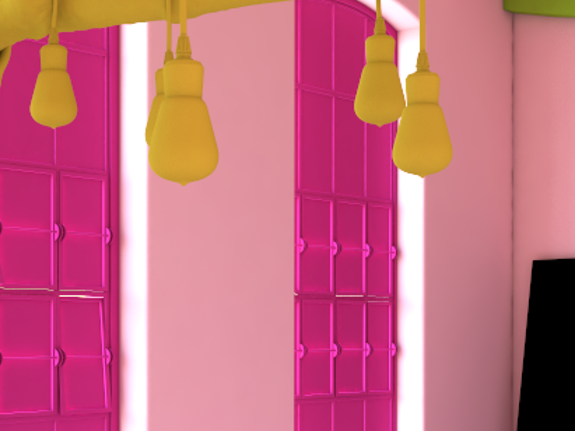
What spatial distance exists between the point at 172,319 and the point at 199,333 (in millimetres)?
196

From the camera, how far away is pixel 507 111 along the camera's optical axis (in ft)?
27.9

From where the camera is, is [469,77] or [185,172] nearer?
[185,172]

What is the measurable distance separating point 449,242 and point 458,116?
31.5 inches

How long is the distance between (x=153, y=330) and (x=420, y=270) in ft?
7.59

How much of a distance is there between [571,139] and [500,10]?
98 centimetres

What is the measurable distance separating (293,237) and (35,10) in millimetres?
4069

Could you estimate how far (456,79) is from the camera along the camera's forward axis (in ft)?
26.4

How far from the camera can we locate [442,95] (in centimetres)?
791

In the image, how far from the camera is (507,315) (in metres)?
8.36

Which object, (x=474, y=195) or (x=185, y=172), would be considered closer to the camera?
(x=185, y=172)

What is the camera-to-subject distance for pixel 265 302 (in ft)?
21.3

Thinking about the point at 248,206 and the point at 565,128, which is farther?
the point at 565,128

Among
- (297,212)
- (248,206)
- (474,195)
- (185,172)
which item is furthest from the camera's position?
(474,195)

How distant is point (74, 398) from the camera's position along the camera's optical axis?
573 cm

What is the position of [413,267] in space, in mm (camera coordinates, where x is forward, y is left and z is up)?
(7705, -767, -326)

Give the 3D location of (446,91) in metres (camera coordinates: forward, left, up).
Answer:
(7.94, -0.98, 0.76)

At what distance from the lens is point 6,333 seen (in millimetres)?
5469

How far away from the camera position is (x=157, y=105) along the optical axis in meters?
2.57

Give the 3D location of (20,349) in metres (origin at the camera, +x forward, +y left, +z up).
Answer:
(5.53, 1.21, -0.60)

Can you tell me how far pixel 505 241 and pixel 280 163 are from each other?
2319 millimetres

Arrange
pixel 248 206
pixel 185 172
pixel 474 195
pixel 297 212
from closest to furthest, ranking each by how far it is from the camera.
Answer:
pixel 185 172 → pixel 248 206 → pixel 297 212 → pixel 474 195

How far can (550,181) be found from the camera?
8.33m
